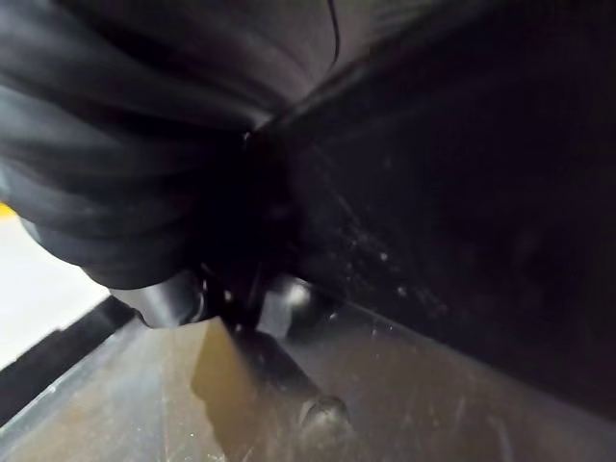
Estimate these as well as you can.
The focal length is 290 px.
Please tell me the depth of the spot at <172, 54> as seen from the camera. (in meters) Roughly 0.073 meters
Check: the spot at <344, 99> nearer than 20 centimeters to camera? Yes
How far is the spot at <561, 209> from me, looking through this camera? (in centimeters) Roughly 7.2 centimeters
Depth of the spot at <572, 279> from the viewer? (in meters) Roughly 0.074 meters
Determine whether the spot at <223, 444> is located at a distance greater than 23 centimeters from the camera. No
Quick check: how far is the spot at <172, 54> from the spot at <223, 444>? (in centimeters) Roughly 11.6 centimeters
